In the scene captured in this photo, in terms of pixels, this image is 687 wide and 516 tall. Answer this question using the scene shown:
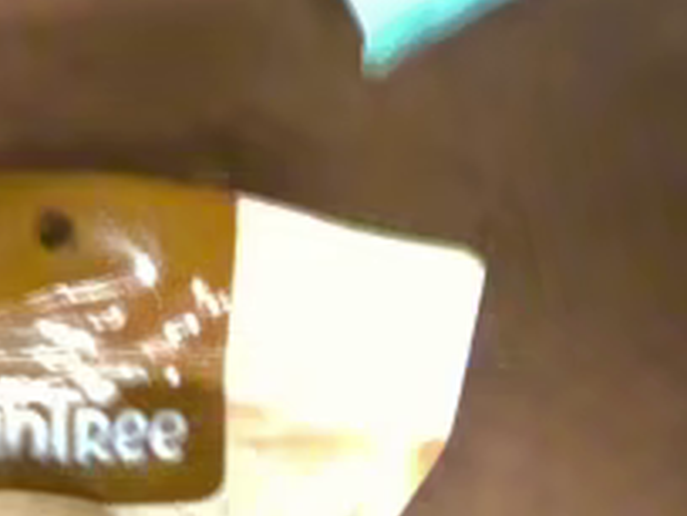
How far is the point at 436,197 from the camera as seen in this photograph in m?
0.26

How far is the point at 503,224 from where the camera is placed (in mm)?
264

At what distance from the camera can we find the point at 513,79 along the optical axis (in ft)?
0.89

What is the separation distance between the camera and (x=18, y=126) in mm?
238

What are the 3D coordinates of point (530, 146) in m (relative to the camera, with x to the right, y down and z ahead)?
(0.041, -0.026, 0.269)

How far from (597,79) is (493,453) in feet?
0.30

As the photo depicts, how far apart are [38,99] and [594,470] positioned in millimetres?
150

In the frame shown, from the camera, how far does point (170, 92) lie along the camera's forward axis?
0.813 ft

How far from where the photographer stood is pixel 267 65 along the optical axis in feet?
0.84

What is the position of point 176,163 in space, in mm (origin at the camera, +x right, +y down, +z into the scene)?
(-38, -21, 246)

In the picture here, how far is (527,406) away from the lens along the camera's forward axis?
0.26m

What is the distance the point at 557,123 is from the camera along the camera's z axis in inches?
10.67

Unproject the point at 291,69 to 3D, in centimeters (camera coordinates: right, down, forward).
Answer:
(-1.3, -4.3, 25.6)

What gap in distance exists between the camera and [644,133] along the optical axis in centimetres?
27.6

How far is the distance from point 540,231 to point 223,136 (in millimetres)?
76
